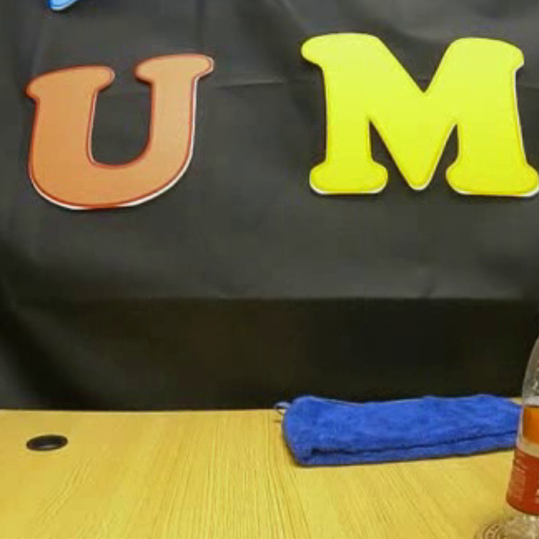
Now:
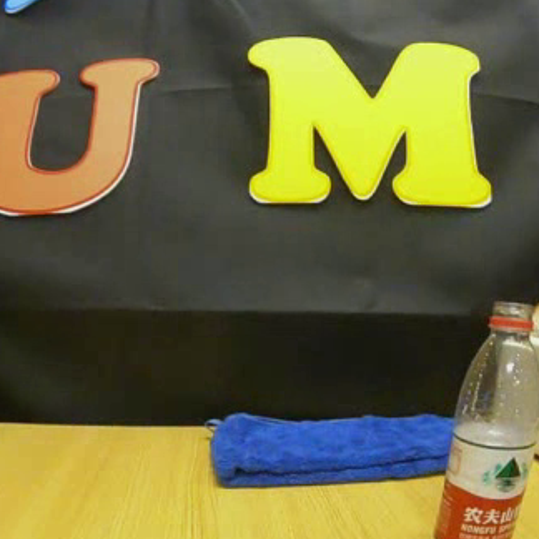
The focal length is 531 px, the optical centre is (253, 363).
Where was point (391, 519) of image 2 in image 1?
[459, 492]
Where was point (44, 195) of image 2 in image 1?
[107, 189]
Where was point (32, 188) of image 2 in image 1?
[95, 182]
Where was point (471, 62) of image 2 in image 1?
[515, 56]
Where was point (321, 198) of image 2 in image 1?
[379, 189]
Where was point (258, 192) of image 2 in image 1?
[318, 183]
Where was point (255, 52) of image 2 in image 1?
[308, 47]
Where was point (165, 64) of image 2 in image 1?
[219, 59]
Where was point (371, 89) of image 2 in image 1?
[422, 82]
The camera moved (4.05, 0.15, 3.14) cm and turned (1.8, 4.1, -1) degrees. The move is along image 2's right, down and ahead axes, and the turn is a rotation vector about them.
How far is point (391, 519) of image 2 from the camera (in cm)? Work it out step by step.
Same point in image 1: (459, 492)
Lens distortion: too large to triangulate
Depth by eye: about 45.4 cm
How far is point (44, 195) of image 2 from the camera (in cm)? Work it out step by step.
Same point in image 1: (107, 189)
Lens distortion: too large to triangulate
Depth by eye: about 71.2 cm
